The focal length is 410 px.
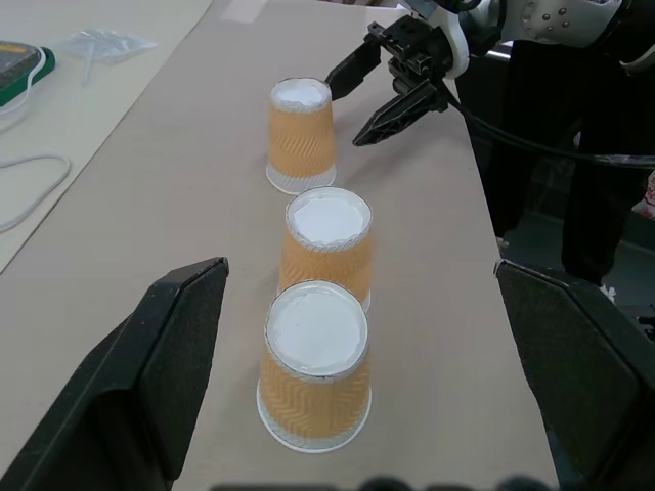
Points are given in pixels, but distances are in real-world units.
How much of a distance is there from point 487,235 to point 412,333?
12.8cm

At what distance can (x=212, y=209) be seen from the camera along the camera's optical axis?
358mm

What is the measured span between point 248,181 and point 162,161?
9.3cm

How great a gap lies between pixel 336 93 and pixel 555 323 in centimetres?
36.5

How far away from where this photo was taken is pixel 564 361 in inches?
2.95

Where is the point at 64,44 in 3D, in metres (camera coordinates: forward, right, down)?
(0.554, -0.365, -0.283)

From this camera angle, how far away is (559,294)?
0.252 feet

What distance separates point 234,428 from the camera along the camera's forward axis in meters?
0.236

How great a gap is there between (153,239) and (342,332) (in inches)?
8.32

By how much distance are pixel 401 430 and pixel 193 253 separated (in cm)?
20.2

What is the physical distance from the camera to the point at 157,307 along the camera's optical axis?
0.071m

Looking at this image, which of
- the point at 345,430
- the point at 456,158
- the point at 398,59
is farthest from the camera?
the point at 456,158

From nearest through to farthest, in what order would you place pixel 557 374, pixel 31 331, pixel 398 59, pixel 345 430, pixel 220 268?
pixel 557 374, pixel 220 268, pixel 345 430, pixel 31 331, pixel 398 59

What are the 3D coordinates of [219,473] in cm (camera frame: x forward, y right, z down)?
(22.1, -5.9, 12.5)

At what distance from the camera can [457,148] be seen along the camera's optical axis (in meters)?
0.438

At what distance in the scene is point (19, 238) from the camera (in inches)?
12.80

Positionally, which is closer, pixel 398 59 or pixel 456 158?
pixel 398 59

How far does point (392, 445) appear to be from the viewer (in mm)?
233

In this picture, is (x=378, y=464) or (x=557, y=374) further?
(x=378, y=464)

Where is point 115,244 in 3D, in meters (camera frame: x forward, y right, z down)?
(0.326, -0.172, -0.002)

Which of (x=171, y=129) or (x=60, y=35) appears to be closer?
(x=171, y=129)

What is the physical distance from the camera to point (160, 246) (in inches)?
12.86

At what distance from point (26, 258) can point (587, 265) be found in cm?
120.6
